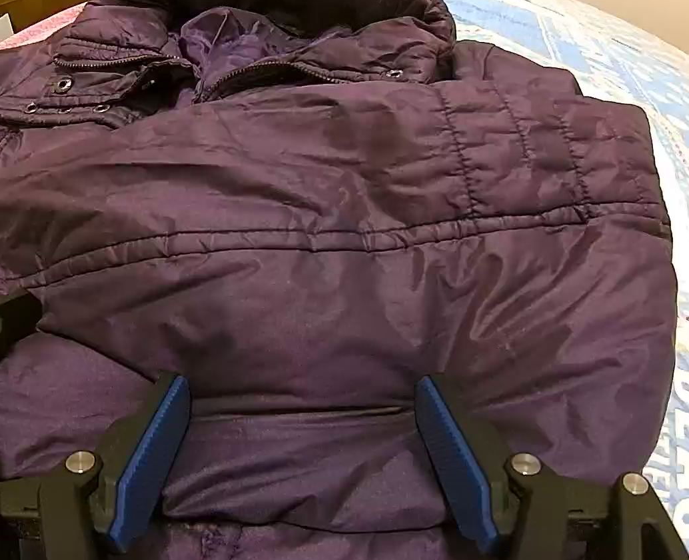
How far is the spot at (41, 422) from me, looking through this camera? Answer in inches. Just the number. 3.3
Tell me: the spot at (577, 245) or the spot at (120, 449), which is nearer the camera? spot at (120, 449)
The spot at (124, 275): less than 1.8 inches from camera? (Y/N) N
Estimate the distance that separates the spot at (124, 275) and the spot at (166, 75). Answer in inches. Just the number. 5.4
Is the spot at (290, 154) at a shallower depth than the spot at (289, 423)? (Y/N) N
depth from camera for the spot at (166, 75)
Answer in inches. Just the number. 7.2
